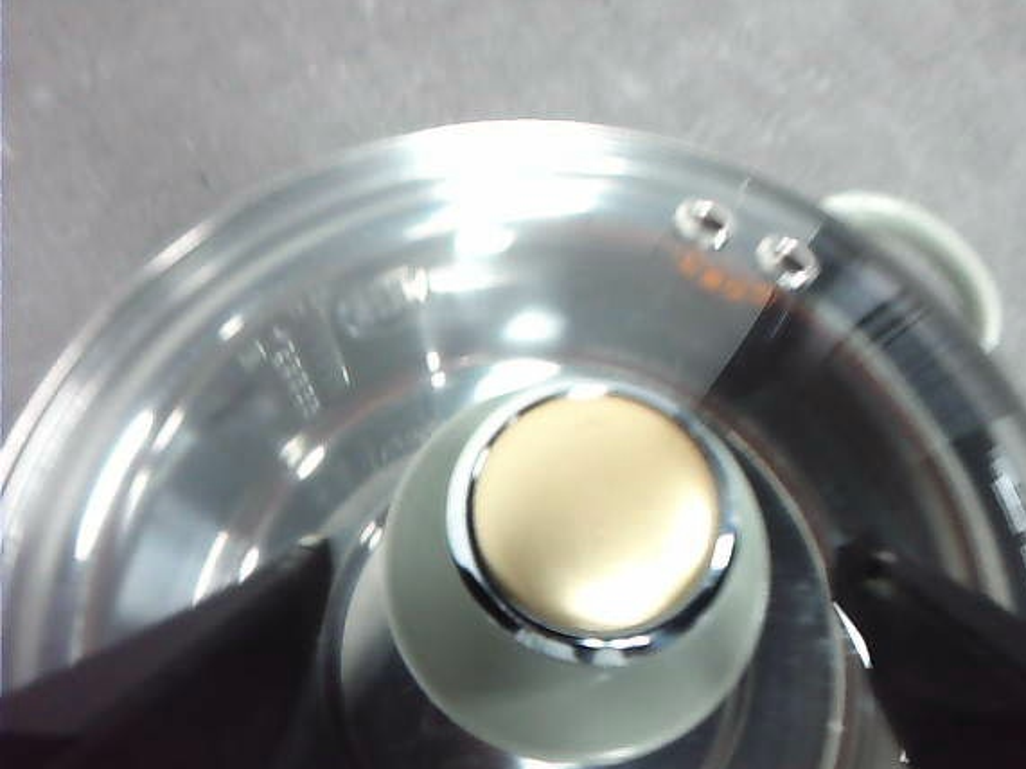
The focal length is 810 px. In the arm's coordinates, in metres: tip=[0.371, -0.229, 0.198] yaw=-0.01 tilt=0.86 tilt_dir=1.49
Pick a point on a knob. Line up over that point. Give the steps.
Knob: pixel (593, 512)
Spot straight below the gripper: (588, 561)
Offset right in the image ≈ 0.000 m
Offset up in the image ≈ 0.005 m
Image right, in the arm's axes = (cos(yaw), sin(yaw)) = (cos(-0.01), sin(-0.01)) = (1.000, -0.010)
Image up, in the arm's axes = (-sin(yaw), cos(yaw)) = (0.010, 1.000)
Move = offset right * image right + offset up * image up = 0.000 * (1.000, -0.010) + 0.005 * (0.010, 1.000) = (0.000, 0.005) m
Target = tip + move = (0.371, -0.229) + (0.000, 0.005) = (0.371, -0.224) m
Distance to move = sqrt(0.000^2 + 0.005^2) = 0.005 m
Lined up already (within 0.02 m)? 0.005 < 0.02, so yes
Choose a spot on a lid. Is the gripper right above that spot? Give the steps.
Lid: pixel (362, 308)
Spot straight below the gripper: (588, 561)
Offset right in the image ≈ -0.055 m
Offset up in the image ≈ 0.082 m
Image right, in the arm's axes = (cos(yaw), sin(yaw)) = (cos(-0.01), sin(-0.01)) = (1.000, -0.010)
Image up, in the arm's axes = (-sin(yaw), cos(yaw)) = (0.010, 1.000)
Move = offset right * image right + offset up * image up = -0.055 * (1.000, -0.010) + 0.082 * (0.010, 1.000) = (-0.054, 0.083) m
Target = tip + move = (0.371, -0.229) + (-0.054, 0.083) = (0.317, -0.146) m
Distance to move = sqrt((-0.054)^2 + 0.083^2) = 0.099 m
Lined up (within 0.02 m)? 0.099 >= 0.02, so no
